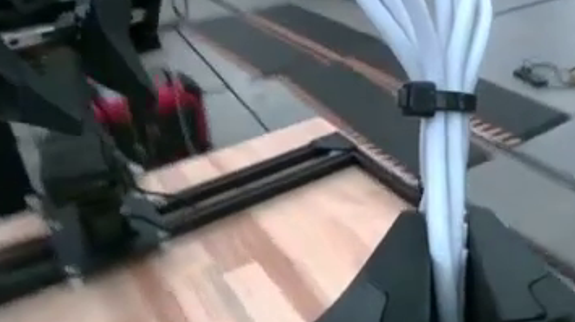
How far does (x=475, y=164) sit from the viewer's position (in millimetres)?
2411

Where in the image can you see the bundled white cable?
(418, 29)

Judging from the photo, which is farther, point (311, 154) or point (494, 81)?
point (494, 81)

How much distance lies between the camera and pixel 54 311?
0.68 meters

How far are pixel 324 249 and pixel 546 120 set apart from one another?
243.5 cm

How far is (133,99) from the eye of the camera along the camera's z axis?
1.187 ft

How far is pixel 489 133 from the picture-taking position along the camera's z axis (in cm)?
264.2

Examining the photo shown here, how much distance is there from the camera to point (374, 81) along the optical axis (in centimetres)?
339.5

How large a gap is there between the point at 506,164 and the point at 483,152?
14.5cm

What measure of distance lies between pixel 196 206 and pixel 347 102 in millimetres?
2445

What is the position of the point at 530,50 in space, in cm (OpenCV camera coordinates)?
(177.1, -80.5, 357.0)

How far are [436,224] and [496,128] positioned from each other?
2.83m

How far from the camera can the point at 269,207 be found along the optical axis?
0.80 metres

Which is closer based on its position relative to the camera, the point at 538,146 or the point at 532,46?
the point at 538,146

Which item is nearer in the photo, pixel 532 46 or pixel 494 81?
pixel 494 81

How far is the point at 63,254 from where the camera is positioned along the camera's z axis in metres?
0.70

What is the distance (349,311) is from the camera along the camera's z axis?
0.07 metres

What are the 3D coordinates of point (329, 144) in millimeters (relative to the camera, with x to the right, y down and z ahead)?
(75, -28, 899)
